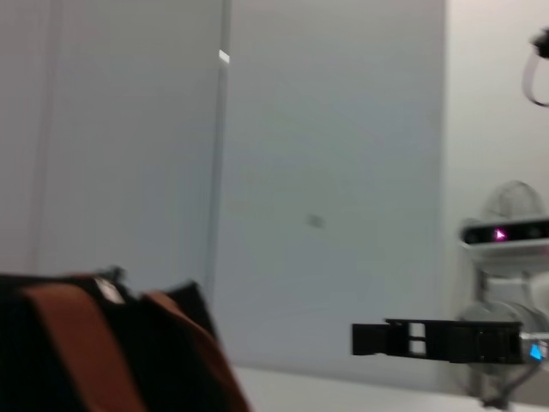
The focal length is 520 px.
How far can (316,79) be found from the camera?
88.6cm

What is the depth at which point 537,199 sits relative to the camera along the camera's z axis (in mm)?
1772

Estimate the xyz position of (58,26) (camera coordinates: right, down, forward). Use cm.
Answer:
(-26.5, -23.0, 66.6)

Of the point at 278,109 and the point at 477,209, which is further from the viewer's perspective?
the point at 477,209

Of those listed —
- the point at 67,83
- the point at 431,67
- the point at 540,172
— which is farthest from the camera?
the point at 540,172

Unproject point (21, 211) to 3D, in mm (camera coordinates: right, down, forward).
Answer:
(-293, 4, 623)

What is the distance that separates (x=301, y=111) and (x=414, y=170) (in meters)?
0.216

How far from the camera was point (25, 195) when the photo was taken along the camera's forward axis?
2.064 ft

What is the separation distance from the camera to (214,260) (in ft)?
3.171

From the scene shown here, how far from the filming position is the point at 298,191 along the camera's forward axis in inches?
35.30

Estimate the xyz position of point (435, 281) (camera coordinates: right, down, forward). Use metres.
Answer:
(0.258, 0.114, 0.813)

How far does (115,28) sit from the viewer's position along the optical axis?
0.762 meters

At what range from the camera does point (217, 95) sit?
986 millimetres

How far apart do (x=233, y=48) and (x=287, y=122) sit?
0.189m

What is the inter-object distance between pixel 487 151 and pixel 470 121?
0.402ft

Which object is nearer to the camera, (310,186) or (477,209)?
(310,186)

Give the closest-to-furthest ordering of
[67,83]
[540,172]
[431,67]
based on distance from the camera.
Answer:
[67,83], [431,67], [540,172]

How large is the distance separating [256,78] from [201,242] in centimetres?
31.5

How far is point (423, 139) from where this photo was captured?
0.822 metres

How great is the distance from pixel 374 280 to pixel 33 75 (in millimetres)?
570

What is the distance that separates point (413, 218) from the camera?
823 mm

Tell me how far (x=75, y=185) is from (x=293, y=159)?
0.366 metres

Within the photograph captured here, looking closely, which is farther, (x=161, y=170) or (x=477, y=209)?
(x=477, y=209)
